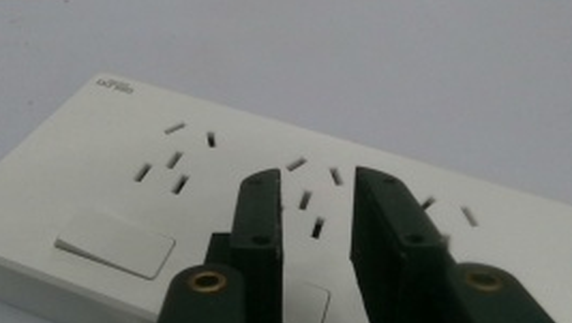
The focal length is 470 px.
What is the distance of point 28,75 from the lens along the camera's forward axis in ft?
0.691

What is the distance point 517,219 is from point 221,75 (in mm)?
145

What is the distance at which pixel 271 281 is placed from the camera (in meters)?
0.074

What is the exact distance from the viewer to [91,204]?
13.2 centimetres

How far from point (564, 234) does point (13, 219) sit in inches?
6.51

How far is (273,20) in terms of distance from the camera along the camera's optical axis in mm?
275

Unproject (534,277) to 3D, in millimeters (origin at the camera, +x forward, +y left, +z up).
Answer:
(135, -72, -34)

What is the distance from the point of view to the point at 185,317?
62mm

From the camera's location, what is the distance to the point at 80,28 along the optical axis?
9.60 inches

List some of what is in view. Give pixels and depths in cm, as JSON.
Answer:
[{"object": "white power strip", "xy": [170, 191], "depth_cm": 13.9}]

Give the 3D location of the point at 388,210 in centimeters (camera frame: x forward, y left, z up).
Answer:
(8.5, -1.8, -0.9)

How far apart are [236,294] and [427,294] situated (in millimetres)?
31

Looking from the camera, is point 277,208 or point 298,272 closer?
point 277,208

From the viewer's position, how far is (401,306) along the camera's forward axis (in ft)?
0.246

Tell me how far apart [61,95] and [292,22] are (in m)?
0.137

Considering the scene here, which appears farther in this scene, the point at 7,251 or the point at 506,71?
the point at 506,71

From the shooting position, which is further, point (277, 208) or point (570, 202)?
point (570, 202)

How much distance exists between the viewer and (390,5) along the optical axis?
0.309 metres
